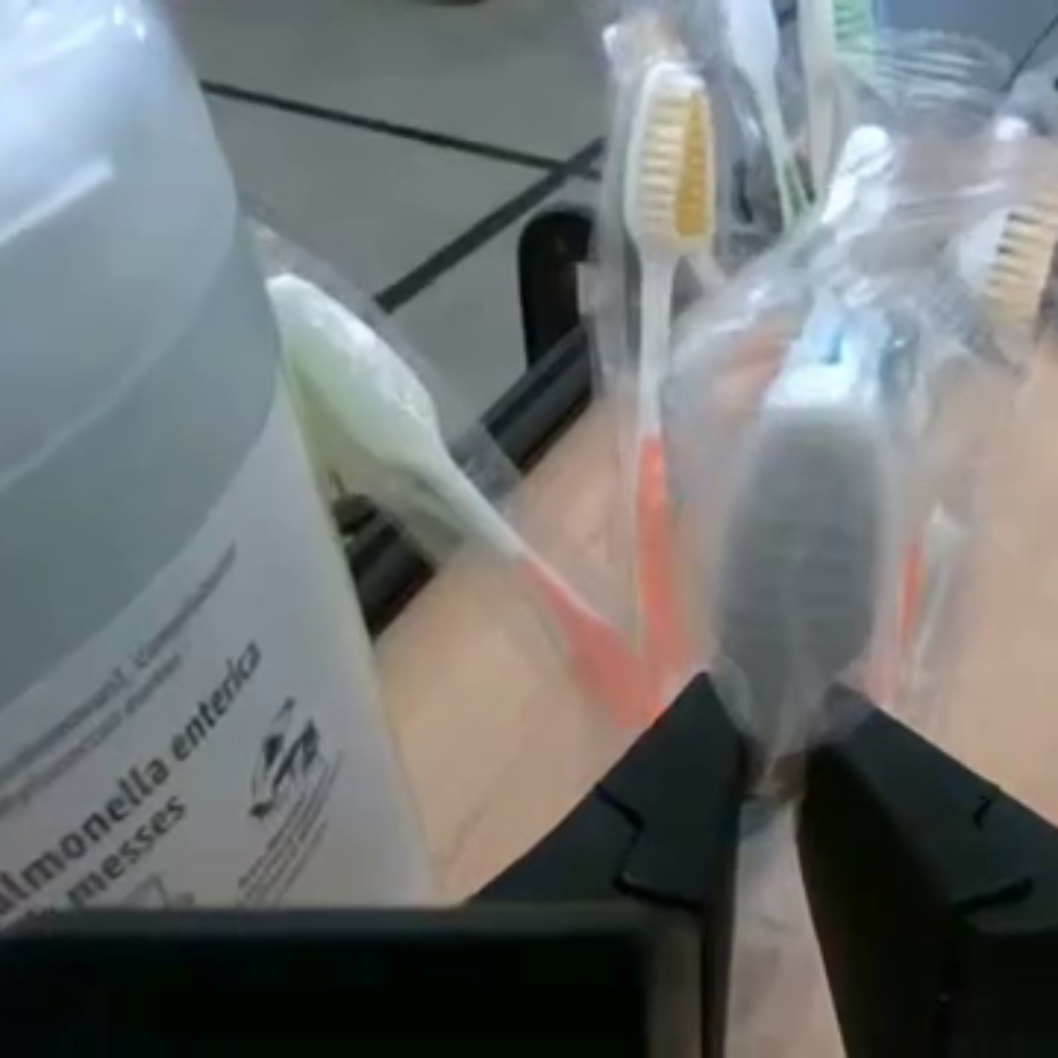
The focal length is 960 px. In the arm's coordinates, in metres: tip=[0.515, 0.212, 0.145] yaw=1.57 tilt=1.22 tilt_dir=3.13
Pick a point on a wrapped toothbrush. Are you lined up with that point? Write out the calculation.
Wrapped toothbrush: at (783, 559)
Spot straight below the gripper: below the image
Error right in the image ≈ -0.001 m
Error up in the image ≈ -0.010 m (measured parallel to the ground, though from here the point appears above the landing spot)
Image right, in the arm's axes = (cos(yaw), sin(yaw)) = (cos(1.57), sin(1.57)) = (0.001, 1.000)
Image up, in the arm's axes = (-sin(yaw), cos(yaw)) = (-1.000, 0.001)
Move = error right * image right + error up * image up = -0.001 * (0.001, 1.000) + (-0.010) * (-1.000, 0.001) = (0.010, -0.001) m
Target = tip + move = (0.515, 0.212) + (0.010, -0.001) = (0.525, 0.211) m
Distance to move = sqrt(0.010^2 + (-0.001)^2) = 0.010 m
Lined up (within 0.02 m)? 0.010 < 0.02, so yes
